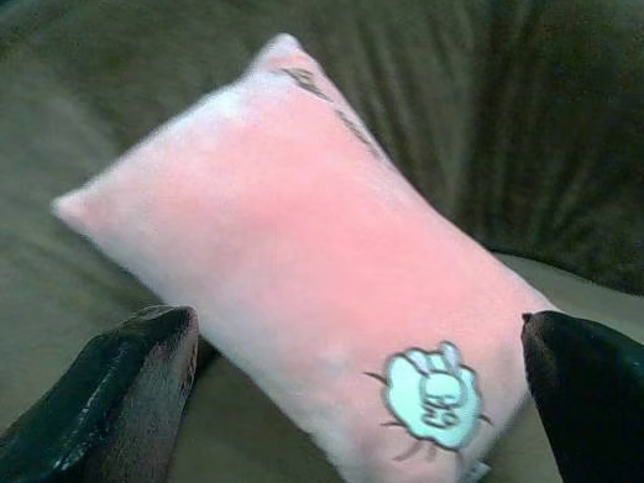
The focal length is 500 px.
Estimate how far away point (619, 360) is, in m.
0.07
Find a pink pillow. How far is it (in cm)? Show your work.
Position in the image: (262, 213)
Edges: (170, 122), (488, 447)
Size in the image = √((488 - 170)² + (447 - 122)²) = 455 px
Physical size ≈ 36.4 cm
Depth = focal length × physical size / size in the image = 500 × 36.4 / 455 = 40.0 cm
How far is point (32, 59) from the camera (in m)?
0.41
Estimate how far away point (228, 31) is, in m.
0.48
